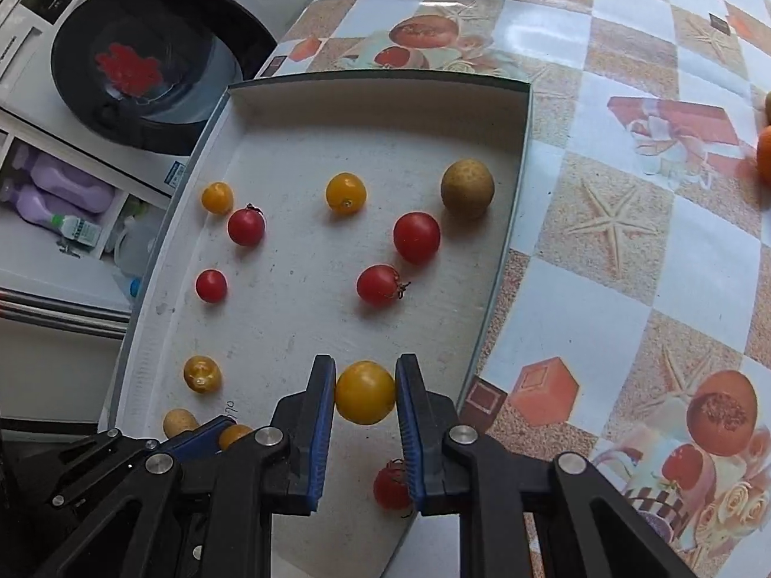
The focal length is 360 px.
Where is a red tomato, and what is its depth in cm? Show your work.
Pixel: (416, 233)
Edges: (416, 212), (416, 264)
Apparent size = 264 - 212 = 52 px
Physical size ≈ 2.4 cm
Depth = focal length × physical size / apparent size = 360 × 2.4 / 52 = 16.6 cm
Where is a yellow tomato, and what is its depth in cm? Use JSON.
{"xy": [363, 388], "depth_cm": 11.4}
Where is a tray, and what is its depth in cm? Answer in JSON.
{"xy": [278, 137], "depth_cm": 23.7}
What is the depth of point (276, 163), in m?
0.231
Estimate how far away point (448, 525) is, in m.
0.142
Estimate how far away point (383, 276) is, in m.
0.164
